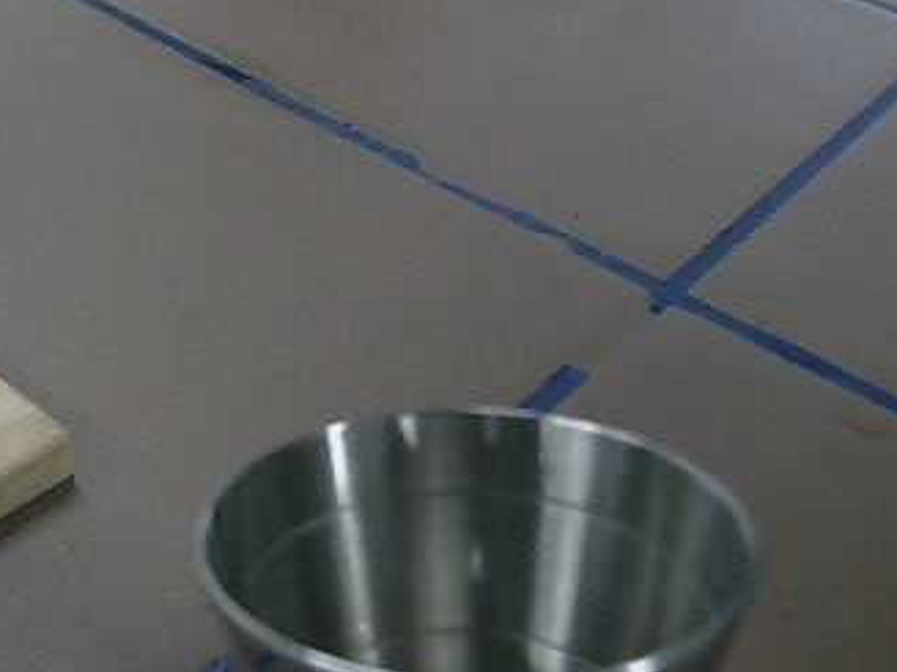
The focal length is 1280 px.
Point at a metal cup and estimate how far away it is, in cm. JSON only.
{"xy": [478, 604], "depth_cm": 13.8}
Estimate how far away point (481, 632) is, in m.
0.139
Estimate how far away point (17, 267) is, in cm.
48.8
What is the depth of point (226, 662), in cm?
35.0
